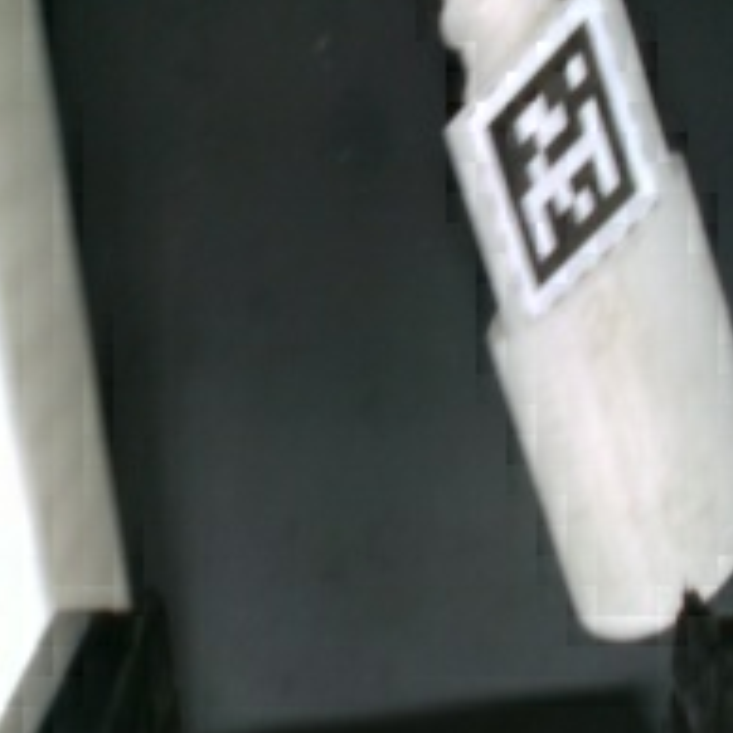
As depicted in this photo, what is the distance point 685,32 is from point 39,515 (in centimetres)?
15.9

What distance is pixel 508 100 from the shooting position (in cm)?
10.6

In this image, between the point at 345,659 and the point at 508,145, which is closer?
the point at 508,145

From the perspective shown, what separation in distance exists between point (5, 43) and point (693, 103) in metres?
0.155

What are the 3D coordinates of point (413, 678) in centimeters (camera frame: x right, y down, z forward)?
(1.4, 5.0, 17.2)

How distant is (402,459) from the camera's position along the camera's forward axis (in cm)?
15.8

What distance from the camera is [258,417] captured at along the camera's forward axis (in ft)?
0.521

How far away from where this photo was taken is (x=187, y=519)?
0.167 m

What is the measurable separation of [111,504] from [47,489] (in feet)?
0.077

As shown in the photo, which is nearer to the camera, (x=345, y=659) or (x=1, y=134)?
(x=1, y=134)

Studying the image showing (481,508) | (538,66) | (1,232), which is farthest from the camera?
(481,508)

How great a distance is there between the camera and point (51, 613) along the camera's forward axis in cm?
14.4

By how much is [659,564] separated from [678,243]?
0.033 m

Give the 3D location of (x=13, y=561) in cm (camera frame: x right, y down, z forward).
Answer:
(-8.1, 2.5, 14.1)

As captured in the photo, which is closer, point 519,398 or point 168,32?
point 519,398

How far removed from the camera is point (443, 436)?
15.6cm

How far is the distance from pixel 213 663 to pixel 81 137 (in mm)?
88

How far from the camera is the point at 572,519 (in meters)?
0.116

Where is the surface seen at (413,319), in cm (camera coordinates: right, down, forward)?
(1.2, -0.7, 15.0)

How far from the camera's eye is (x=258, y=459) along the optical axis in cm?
16.2

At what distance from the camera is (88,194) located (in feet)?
0.494

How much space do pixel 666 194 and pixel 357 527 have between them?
0.301 ft

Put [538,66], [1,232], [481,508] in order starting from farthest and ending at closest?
1. [481,508]
2. [1,232]
3. [538,66]
